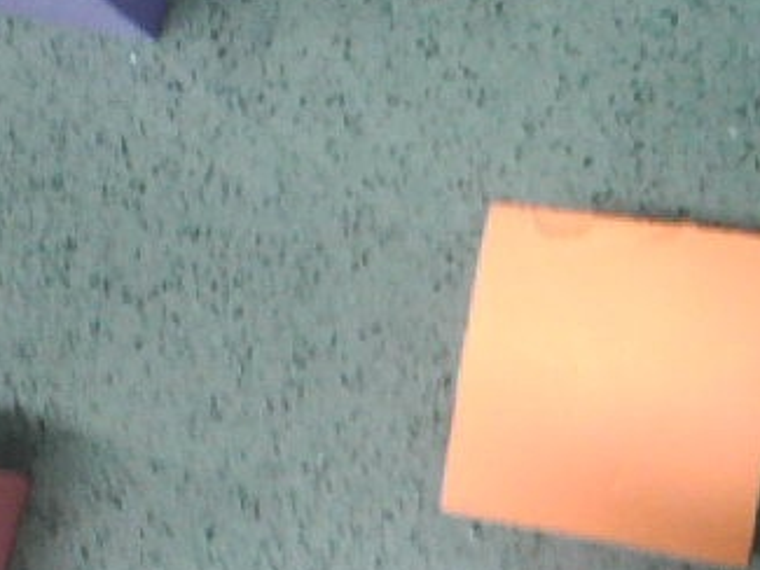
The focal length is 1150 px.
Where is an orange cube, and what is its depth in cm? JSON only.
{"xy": [625, 337], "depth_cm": 21.4}
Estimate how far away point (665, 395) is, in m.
0.21
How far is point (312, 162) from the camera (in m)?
0.29
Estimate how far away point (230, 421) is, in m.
0.29
